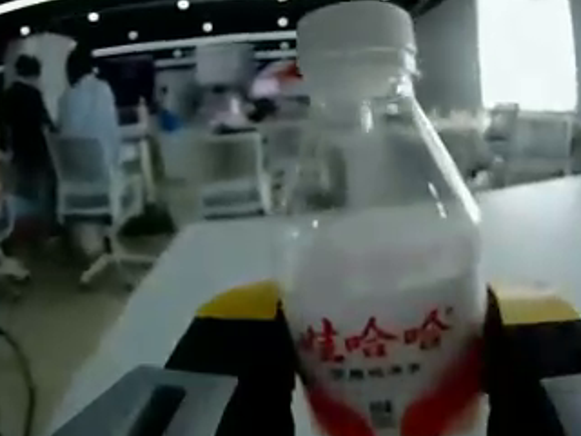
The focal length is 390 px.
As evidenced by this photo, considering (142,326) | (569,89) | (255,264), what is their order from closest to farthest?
(142,326) < (255,264) < (569,89)

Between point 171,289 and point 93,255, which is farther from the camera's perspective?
point 93,255

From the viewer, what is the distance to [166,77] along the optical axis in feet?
16.754

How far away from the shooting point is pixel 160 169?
460.0 cm

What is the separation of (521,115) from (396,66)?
9.757ft

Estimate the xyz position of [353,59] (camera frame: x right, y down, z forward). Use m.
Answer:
(0.014, -0.036, 0.081)

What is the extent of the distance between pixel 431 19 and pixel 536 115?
3.569 meters

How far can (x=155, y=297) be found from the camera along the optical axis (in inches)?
27.36

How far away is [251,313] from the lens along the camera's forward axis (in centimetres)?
10.3

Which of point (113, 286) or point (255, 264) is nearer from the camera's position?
point (255, 264)

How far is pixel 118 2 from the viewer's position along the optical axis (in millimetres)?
4290

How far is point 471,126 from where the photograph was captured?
309.0 cm

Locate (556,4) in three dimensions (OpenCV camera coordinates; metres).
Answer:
(2.269, -1.781, 2.365)

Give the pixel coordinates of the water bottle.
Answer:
(378,278)

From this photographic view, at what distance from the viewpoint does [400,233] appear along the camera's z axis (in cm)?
7.7

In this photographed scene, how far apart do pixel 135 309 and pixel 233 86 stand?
2.879 meters

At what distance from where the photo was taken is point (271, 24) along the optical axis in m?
5.231

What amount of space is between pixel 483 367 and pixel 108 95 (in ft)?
9.547
